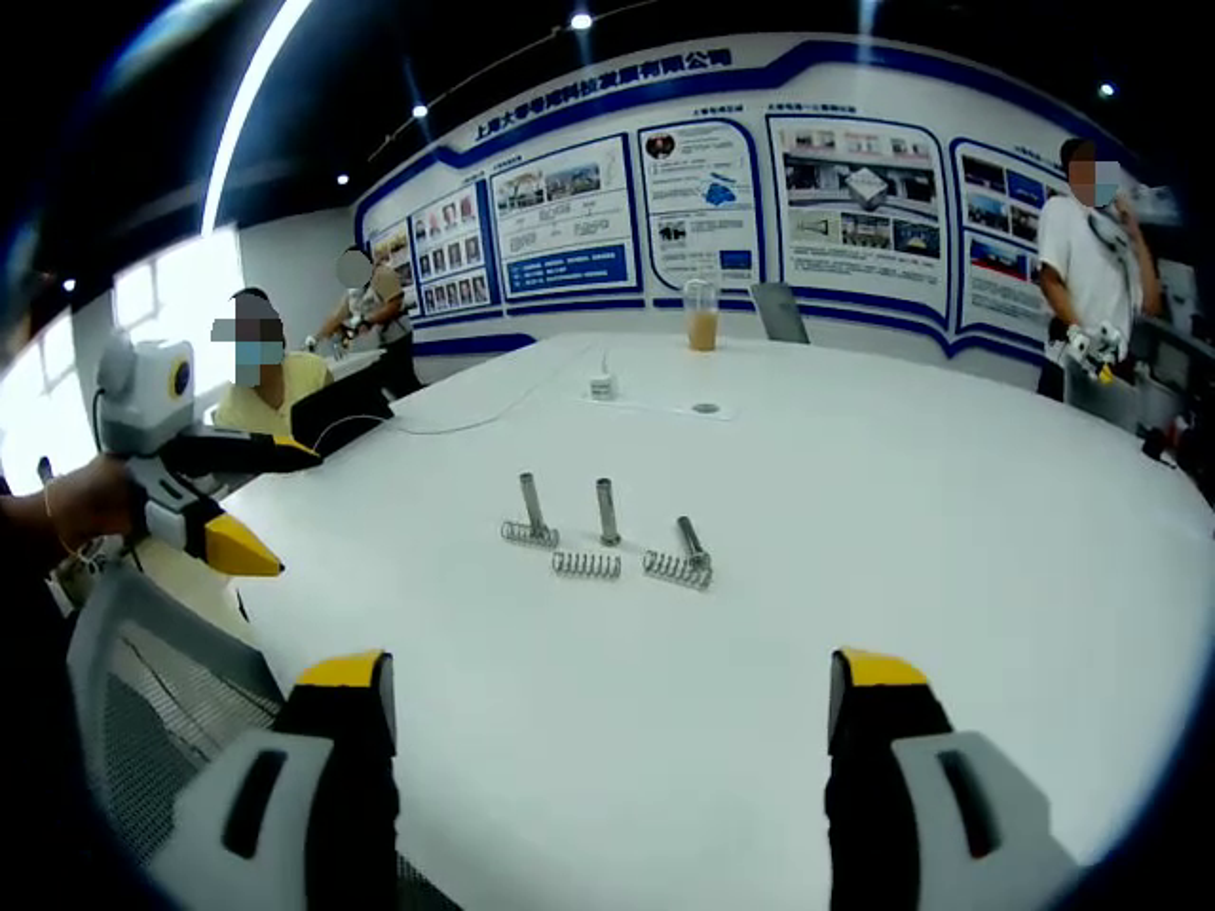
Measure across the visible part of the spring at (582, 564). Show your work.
True size ~ 5.2 cm
Endpoints: (552, 562), (619, 567)
Size in pixels = sqrt((619 - 552)**2 + (567 - 562)**2) = 67 px
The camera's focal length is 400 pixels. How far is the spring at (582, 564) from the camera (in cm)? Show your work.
Depth = focal length * true size / size in pixels = 400 * 5.2 / 67 = 31.0 cm
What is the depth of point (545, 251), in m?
2.483
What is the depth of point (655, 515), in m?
0.358
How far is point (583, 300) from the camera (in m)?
2.555
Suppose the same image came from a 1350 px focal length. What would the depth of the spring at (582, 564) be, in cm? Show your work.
Depth = focal length * true size / size in pixels = 1350 * 5.2 / 67 = 104.8 cm
